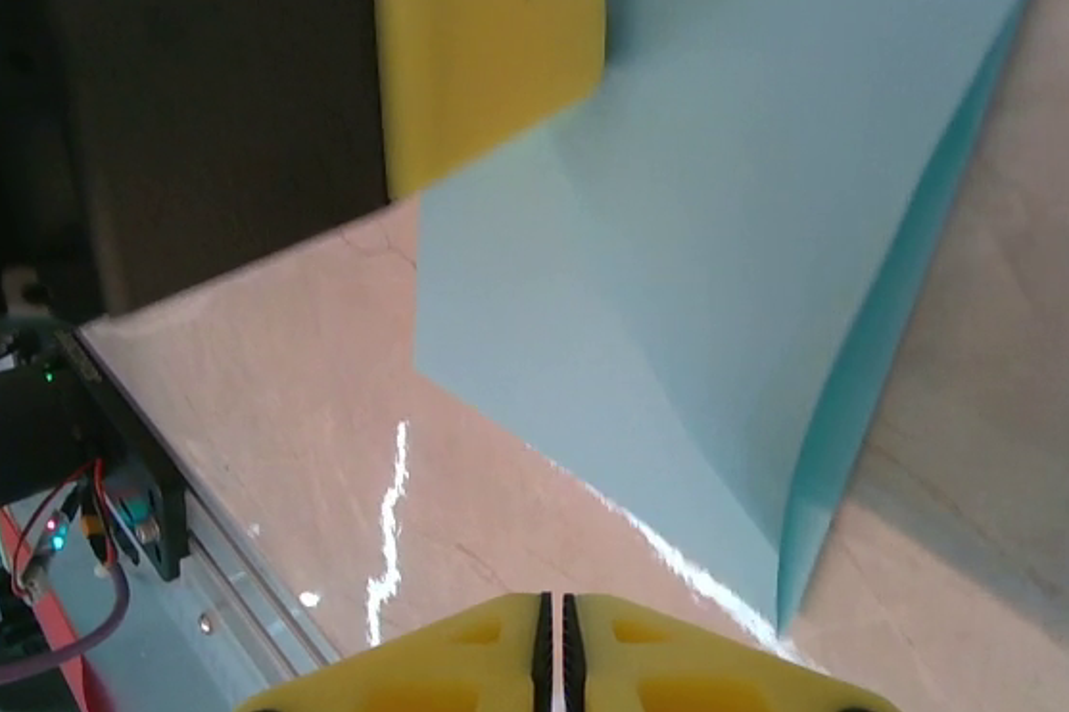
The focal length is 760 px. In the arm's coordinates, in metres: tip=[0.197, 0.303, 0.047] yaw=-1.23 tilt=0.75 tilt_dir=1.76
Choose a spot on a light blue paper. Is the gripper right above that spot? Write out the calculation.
Light blue paper: pixel (672, 281)
Spot straight below the gripper: (724, 503)
Gap right in the picture ≈ -0.011 m
Gap up in the picture ≈ 0.035 m
Picture right, in the arm's axes = (cos(yaw), sin(yaw)) = (cos(-1.23), sin(-1.23)) = (0.334, -0.942)
Picture up, in the arm's axes = (-sin(yaw), cos(yaw)) = (0.942, 0.334)
Move = gap right × picture right + gap up × picture up = -0.011 × (0.334, -0.942) + 0.035 × (0.942, 0.334) = (0.029, 0.022) m
Target = tip + move = (0.197, 0.303) + (0.029, 0.022) = (0.226, 0.325) m
Distance to move = √(0.029² + 0.022²) = 0.036 m
Lined up (within 0.02 m)? 0.036 ≥ 0.02, so no
